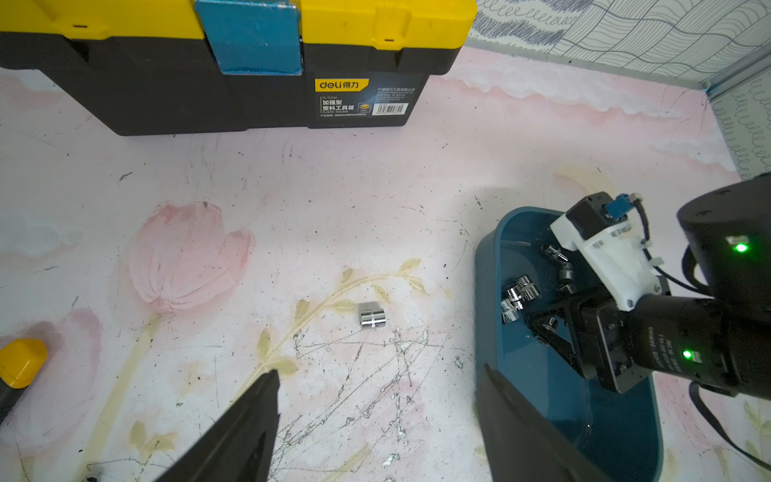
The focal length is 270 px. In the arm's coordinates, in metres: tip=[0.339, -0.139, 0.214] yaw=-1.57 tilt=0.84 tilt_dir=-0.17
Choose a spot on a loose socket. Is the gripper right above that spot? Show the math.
Loose socket: pixel (372, 320)
Going straight down, the gripper lands at: (344, 356)
Offset right in the image ≈ 0.026 m
Offset up in the image ≈ 0.033 m
Image right, in the arm's axes = (cos(yaw), sin(yaw)) = (cos(-1.57), sin(-1.57)) = (0.001, -1.000)
Image up, in the arm's axes = (-sin(yaw), cos(yaw)) = (1.000, 0.001)
Move = offset right · image right + offset up · image up = 0.026 · (0.001, -1.000) + 0.033 · (1.000, 0.001) = (0.033, -0.026) m
Target = tip + move = (0.339, -0.139) + (0.033, -0.026) = (0.372, -0.165) m
Length of the move = √(0.033² + (-0.026)²) = 0.042 m
Lined up (within 0.02 m)? 0.042 ≥ 0.02, so no
